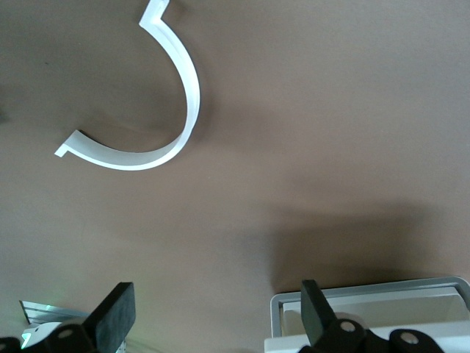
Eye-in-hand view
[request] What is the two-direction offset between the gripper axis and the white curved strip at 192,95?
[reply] Left: 30 mm; up: 130 mm.
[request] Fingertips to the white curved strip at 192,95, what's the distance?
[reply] Approximately 171 mm.
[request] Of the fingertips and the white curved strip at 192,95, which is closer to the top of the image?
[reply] The white curved strip at 192,95.
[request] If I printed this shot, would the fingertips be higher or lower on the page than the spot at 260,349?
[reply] Higher.
